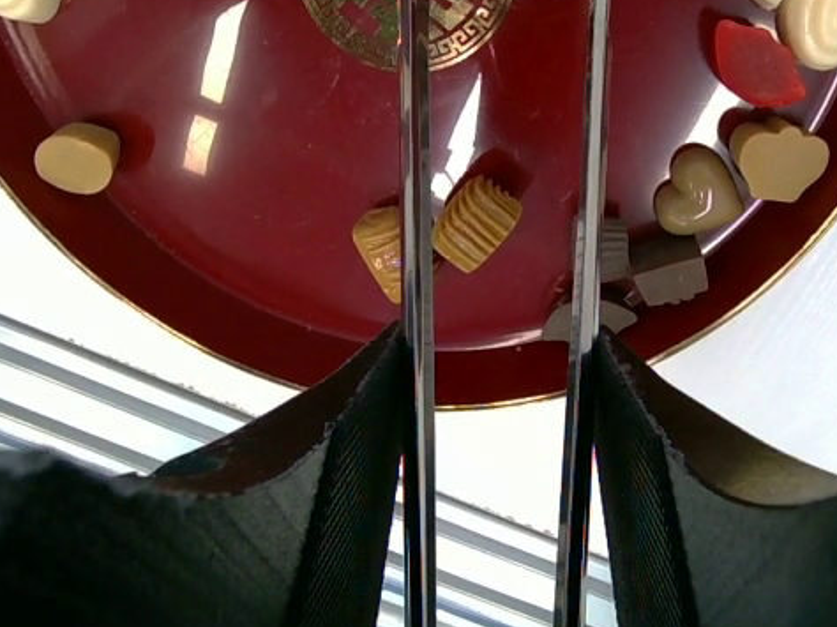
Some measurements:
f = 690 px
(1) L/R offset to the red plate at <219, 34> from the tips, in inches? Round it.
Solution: Left by 4 inches.
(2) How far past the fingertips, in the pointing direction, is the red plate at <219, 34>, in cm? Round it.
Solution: 11 centimetres.
